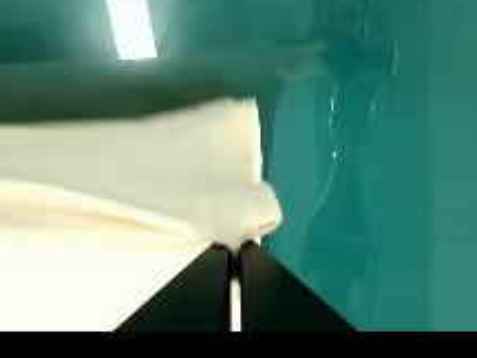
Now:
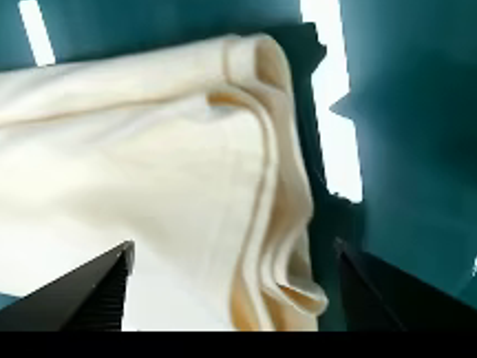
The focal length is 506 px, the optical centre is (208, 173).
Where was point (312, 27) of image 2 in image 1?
[275, 76]
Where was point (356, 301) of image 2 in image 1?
on the gripper
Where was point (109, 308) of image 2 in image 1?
on the gripper
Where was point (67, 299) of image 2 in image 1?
on the gripper
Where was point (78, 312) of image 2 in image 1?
on the gripper
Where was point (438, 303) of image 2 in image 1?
on the gripper
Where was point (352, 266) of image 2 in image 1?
on the gripper
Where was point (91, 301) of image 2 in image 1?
on the gripper
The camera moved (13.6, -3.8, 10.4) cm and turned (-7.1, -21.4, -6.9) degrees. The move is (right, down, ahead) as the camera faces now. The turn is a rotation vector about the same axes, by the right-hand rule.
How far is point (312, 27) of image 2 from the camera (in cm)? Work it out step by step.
In image 1: (275, 76)
Lens distortion: small
Without the rotation = (275, 76) rotated by (7.1, 21.4, 6.9) degrees = (512, 13)
Shift in x = 512 − 312 = 200 px
Pixels from centre = 512 − 208 = 304 px
Depth = (focal length × move right − pixels from centre × move ahead) ÷ shift = (506 × 13.6 − 304 × 10.4) ÷ 200 = (6881.6 − 3161.6) ÷ 200 = 3720 ÷ 200 = 18.6 cm
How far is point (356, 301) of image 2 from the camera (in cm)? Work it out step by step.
In image 1: it moves with the camera, so can't triangulate
Estimated depth ≈ 16.1 cm
